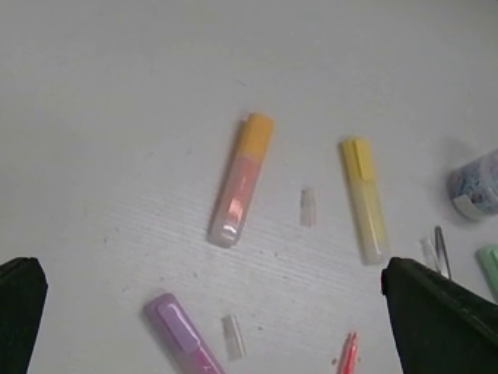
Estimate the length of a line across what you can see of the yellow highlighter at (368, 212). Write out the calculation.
True span ≈ 11.6 cm
Endpoints: (354, 138), (378, 263)
Span in pixels = √((378 - 354)² + (263 - 138)²) = 127 px
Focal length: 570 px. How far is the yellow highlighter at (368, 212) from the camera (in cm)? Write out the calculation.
Distance from the camera = focal length · true span / span in pixels = 570 · 11.6 / 127 = 52.1 cm
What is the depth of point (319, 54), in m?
0.56
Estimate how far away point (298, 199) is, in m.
0.50
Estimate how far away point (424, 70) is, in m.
0.61
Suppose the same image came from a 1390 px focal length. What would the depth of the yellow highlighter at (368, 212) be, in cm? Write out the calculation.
Distance from the camera = focal length · true span / span in pixels = 1390 · 11.6 / 127 = 127.0 cm
